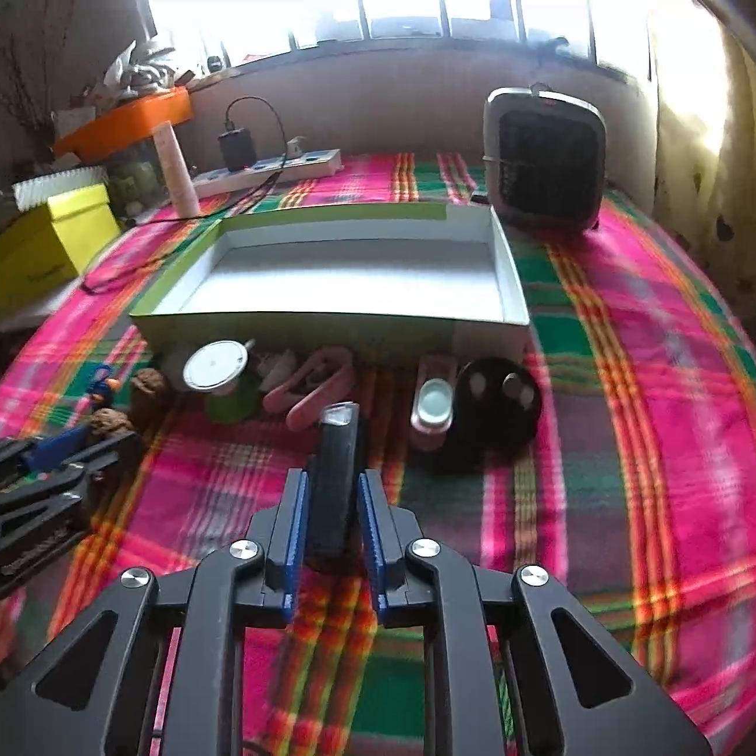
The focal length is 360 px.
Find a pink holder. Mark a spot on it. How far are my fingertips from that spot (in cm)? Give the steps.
Where the fingertips would meet: pixel (331, 488), depth ≈ 12.9 cm
Pink holder: pixel (303, 407), depth ≈ 16.6 cm
Forward = object depth - fingertip depth = 16.6 - 12.9 = 3.7 cm
Right of the fingertips ≈ -1.3 cm
Down from the fingertips ≈ -2.8 cm
Distance = sqrt(forward^2 + right^2 + down^2) = sqrt(3.7^2 + (-1.3)^2 + (-2.8)^2) = 4.8 cm
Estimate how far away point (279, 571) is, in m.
0.073
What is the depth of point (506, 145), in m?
0.228
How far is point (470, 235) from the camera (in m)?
0.255
